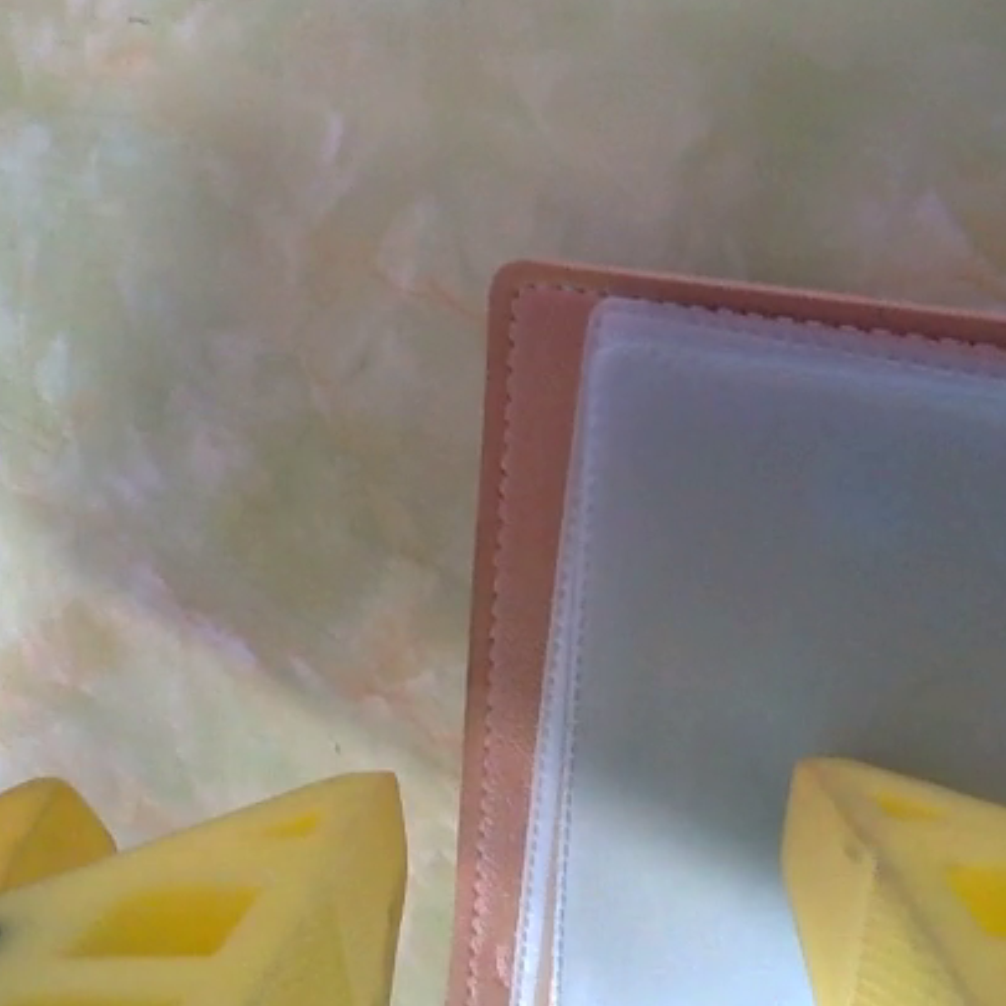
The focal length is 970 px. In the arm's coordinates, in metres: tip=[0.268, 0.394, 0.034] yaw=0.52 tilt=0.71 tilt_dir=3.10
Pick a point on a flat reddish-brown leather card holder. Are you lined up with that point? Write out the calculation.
Flat reddish-brown leather card holder: at (520, 629)
Spot straight below the gripper: (685, 752)
Gap right in the picture ≈ -0.024 m
Gap up in the picture ≈ 0.010 m
Picture right, in the arm's axes = (cos(yaw), sin(yaw)) = (cos(0.52), sin(0.52)) = (0.868, 0.497)
Picture up, in the arm's axes = (-sin(yaw), cos(yaw)) = (-0.497, 0.868)
Move = gap right · picture right + gap up · picture up = -0.024 · (0.868, 0.497) + 0.010 · (-0.497, 0.868) = (-0.026, -0.003) m
Goal = tip + move = (0.268, 0.394) + (-0.026, -0.003) = (0.242, 0.391) m
Distance to move = √((-0.026)² + (-0.003)²) = 0.026 m
Lined up (within 0.02 m)? 0.026 ≥ 0.02, so no
